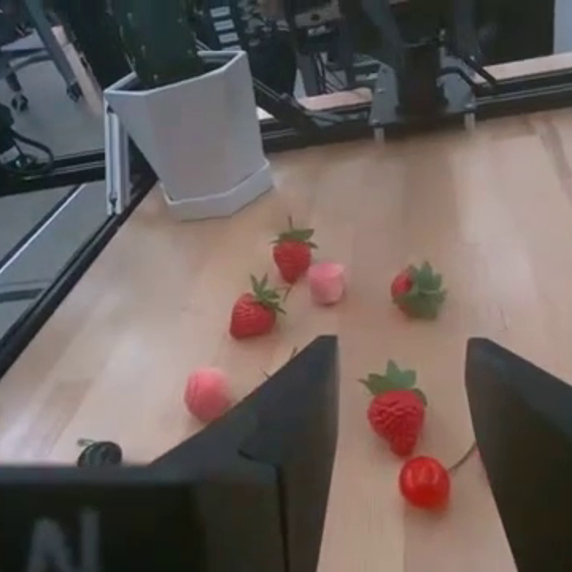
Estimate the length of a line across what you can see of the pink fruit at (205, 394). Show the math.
Physical span ~ 2.6 cm
Endpoints: (185, 394), (226, 394)
Span in the image = 226 - 185 = 41 px
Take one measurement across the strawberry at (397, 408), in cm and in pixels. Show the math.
Physical span ~ 3.4 cm
Endpoints: (368, 421), (424, 397)
Span in the image = sqrt((424 - 368)**2 + (421 - 397)**2) = 61 px
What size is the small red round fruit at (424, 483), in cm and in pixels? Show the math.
Physical span ~ 2.4 cm
Endpoints: (424, 456), (424, 507)
Span in the image = 507 - 456 = 51 px
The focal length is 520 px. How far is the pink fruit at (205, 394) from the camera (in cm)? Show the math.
Distance = focal length * physical span / span in the image = 520 * 2.6 / 41 = 33.0 cm
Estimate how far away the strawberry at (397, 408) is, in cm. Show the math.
Distance = focal length * physical span / span in the image = 520 * 3.4 / 61 = 29.0 cm
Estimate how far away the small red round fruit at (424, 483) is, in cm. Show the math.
Distance = focal length * physical span / span in the image = 520 * 2.4 / 51 = 24.5 cm
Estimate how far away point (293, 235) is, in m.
0.436
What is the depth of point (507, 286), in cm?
38.0
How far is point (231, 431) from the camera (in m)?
0.067
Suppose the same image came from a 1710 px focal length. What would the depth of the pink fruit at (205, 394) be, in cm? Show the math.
Distance = focal length * physical span / span in the image = 1710 * 2.6 / 41 = 108.4 cm
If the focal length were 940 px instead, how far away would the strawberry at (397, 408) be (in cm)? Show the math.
Distance = focal length * physical span / span in the image = 940 * 3.4 / 61 = 52.4 cm
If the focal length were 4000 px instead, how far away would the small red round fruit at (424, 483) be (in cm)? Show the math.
Distance = focal length * physical span / span in the image = 4000 * 2.4 / 51 = 188.2 cm
